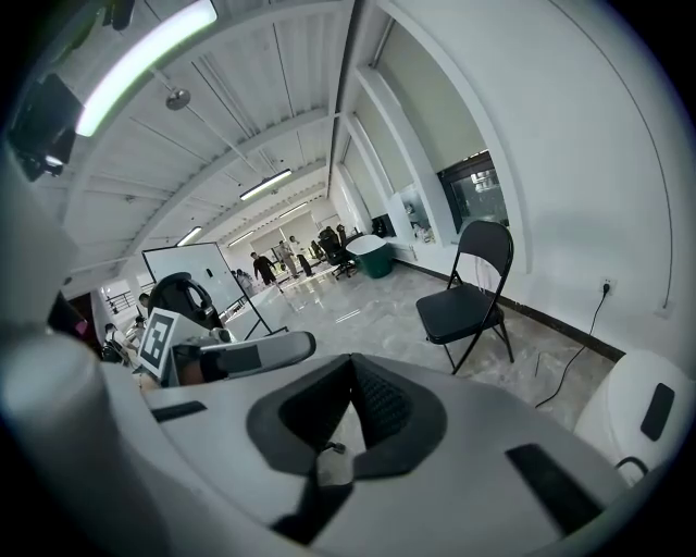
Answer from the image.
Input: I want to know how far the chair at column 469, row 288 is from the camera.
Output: Close to 34.9 inches.
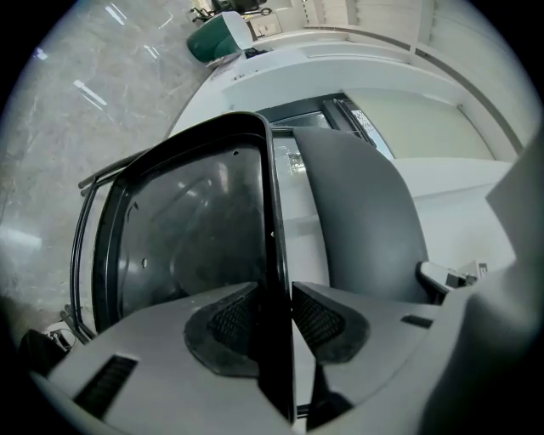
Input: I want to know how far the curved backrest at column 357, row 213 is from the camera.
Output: Close to 6.1 inches.
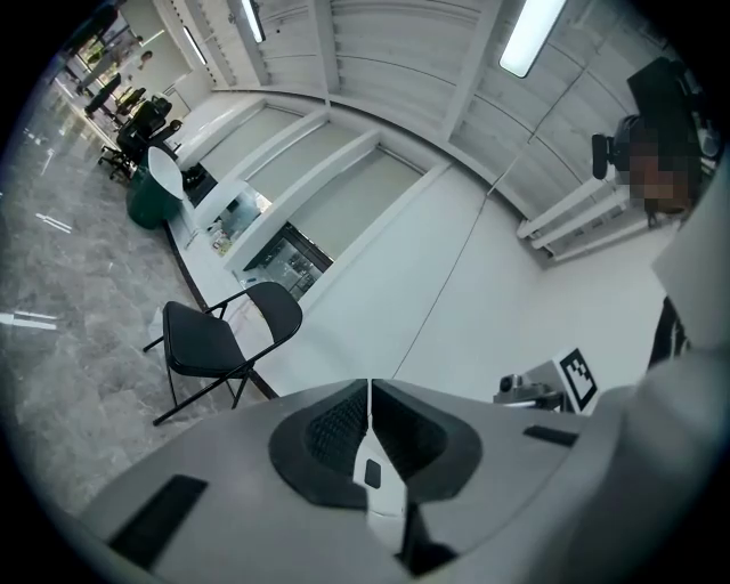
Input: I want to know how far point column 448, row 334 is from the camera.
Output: Close to 46.5 inches.
